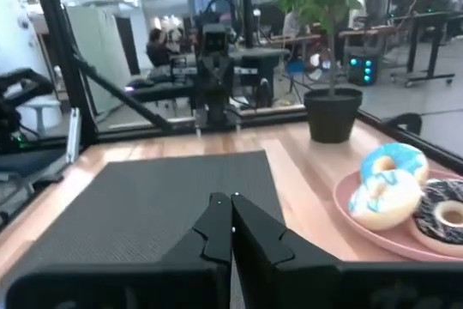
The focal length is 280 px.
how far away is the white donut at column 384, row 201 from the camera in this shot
30.3 cm.
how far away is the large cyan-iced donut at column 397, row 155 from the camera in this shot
37.6 cm.
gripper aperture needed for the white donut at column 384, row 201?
7.8 cm.
